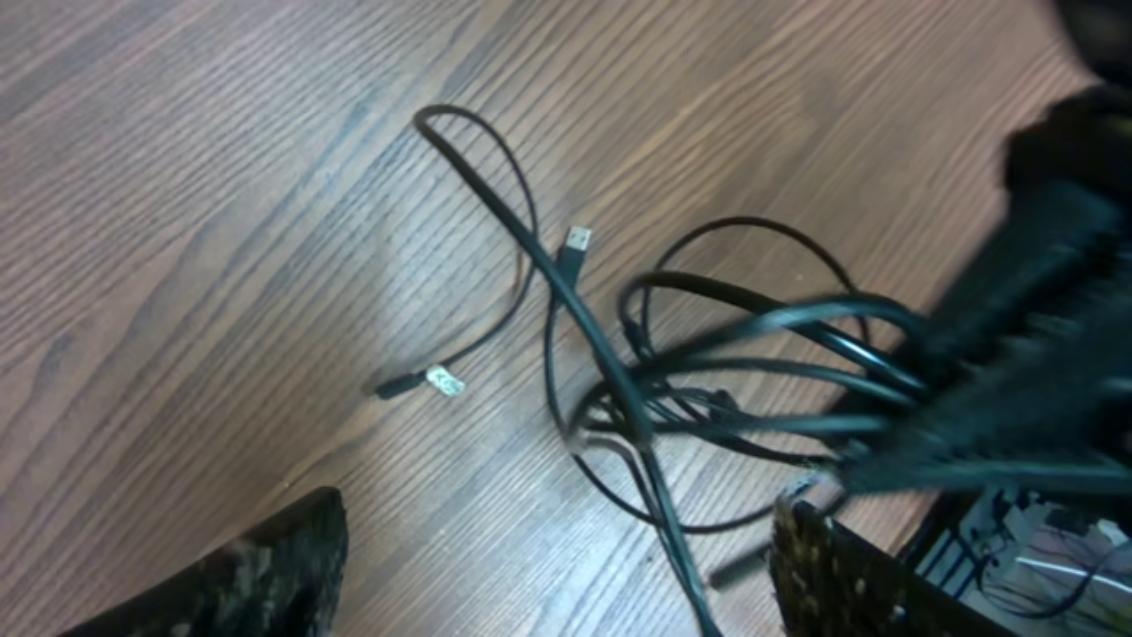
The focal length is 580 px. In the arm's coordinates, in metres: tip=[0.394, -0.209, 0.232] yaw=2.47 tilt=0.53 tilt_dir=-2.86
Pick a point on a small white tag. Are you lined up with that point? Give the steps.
Small white tag: pixel (450, 386)
Where the gripper would land: (429, 369)
Gap right in the image: about 0.010 m
Gap up in the image: about -0.010 m
Image right, in the arm's axes = (cos(yaw), sin(yaw)) = (cos(2.47), sin(2.47)) = (-0.783, 0.622)
Image up, in the arm's axes = (-sin(yaw), cos(yaw)) = (-0.622, -0.783)
Move = gap right * image right + gap up * image up = 0.010 * (-0.783, 0.622) + (-0.010) * (-0.622, -0.783) = (-0.002, 0.014) m
Target = tip + move = (0.394, -0.209) + (-0.002, 0.014) = (0.392, -0.195) m
Length of the move = sqrt((-0.002)^2 + 0.014^2) = 0.014 m
Lined up (within 0.02 m)? 0.014 < 0.02, so yes
